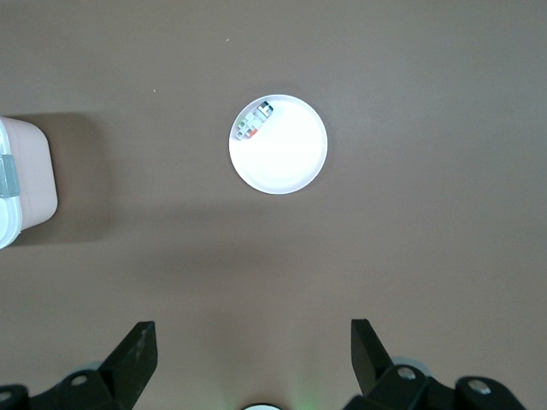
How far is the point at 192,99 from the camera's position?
0.627m

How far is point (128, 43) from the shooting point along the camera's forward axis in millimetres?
613

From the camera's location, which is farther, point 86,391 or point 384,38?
point 384,38

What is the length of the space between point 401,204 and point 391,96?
20.7 cm

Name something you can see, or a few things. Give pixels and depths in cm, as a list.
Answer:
- pink plate (291, 166): 64.0 cm

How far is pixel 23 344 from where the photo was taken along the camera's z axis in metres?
0.710

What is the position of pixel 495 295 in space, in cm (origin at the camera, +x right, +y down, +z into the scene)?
(45.4, 18.5, 67.6)

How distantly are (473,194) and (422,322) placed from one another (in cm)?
28.2

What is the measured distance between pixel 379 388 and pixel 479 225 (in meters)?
0.670

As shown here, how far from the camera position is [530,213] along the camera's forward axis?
2.127 feet

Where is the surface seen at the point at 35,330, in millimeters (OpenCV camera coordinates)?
(-516, 269, 705)

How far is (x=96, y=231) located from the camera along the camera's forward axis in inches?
26.35

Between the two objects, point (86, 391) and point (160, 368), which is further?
point (160, 368)

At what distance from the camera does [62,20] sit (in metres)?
0.609

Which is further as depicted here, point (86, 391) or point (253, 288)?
point (253, 288)

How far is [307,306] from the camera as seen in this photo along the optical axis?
2.250ft

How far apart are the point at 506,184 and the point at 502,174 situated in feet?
0.072

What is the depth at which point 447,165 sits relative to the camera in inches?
25.08
